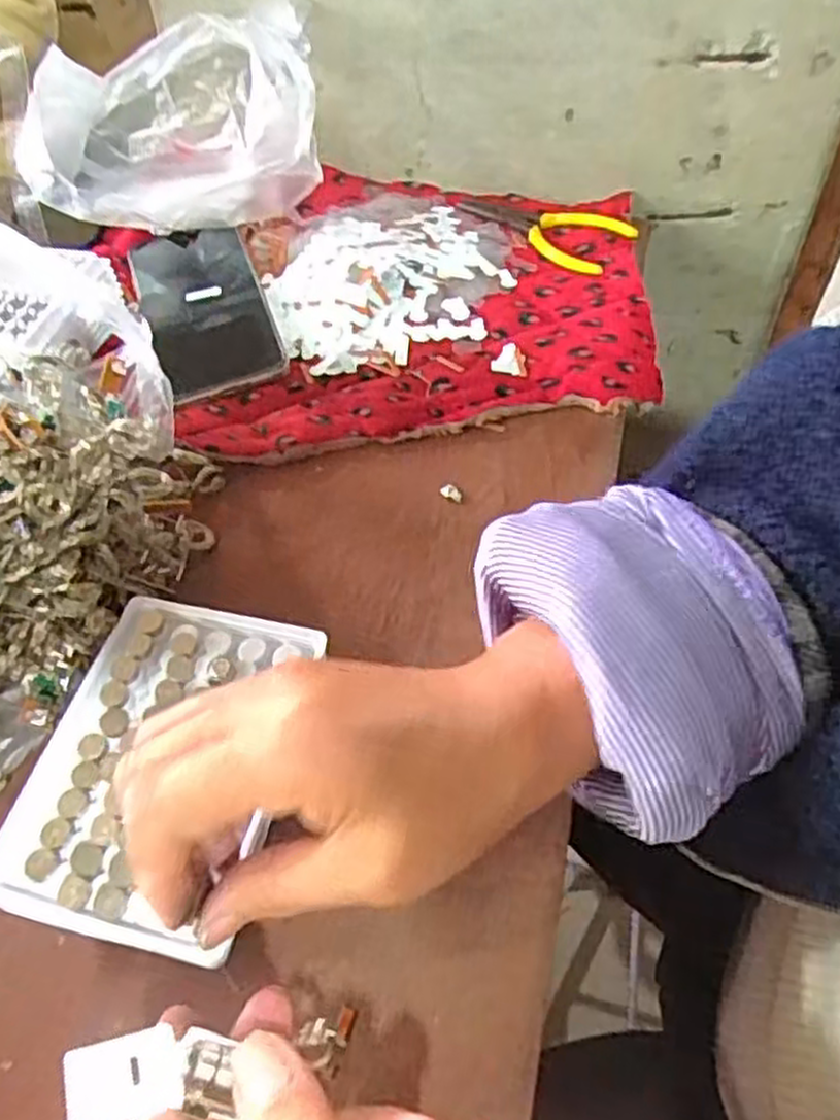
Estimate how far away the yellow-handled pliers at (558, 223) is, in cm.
54.9
